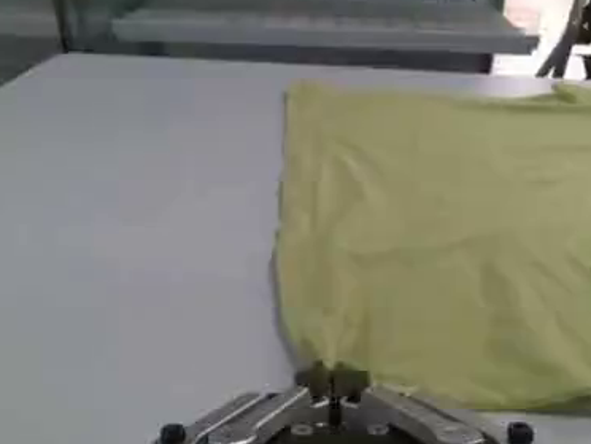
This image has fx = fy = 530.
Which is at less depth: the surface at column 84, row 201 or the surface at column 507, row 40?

surface at column 84, row 201

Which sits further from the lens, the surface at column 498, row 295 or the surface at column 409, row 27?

surface at column 409, row 27

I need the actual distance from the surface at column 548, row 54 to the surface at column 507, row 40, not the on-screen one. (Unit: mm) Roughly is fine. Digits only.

456

